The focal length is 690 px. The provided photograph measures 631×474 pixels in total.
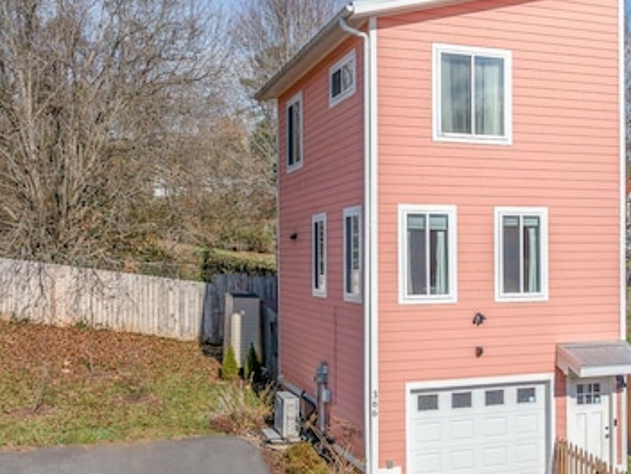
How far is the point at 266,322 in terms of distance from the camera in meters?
19.3

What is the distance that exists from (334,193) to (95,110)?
37.8ft

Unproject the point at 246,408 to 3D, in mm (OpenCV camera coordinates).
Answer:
(-1434, 3657, 15144)

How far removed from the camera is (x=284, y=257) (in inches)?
669

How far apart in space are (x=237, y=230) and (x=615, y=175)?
1943 cm

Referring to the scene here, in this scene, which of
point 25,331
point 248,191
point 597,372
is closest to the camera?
point 597,372

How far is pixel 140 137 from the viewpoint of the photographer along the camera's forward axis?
2257 cm

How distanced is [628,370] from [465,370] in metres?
2.77

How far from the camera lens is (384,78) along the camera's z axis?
11.3m

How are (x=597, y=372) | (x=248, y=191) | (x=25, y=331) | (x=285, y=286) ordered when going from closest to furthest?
(x=597, y=372)
(x=285, y=286)
(x=25, y=331)
(x=248, y=191)

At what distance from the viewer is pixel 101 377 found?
17.6m

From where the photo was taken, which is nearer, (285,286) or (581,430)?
(581,430)

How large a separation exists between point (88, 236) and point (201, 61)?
6.64m

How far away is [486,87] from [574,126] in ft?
5.93

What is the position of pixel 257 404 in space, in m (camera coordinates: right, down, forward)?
(-1.25, 3.72, 15.69)

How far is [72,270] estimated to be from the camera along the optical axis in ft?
68.9

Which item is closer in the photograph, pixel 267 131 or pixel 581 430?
pixel 581 430

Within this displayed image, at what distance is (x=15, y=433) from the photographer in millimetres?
14521

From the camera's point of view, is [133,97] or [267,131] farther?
[267,131]

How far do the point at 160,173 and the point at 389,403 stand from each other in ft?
44.5

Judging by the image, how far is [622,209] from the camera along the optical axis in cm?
1213

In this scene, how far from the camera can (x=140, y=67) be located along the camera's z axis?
73.6 feet

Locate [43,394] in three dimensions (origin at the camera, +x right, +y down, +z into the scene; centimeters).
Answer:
(-597, 350, 1646)
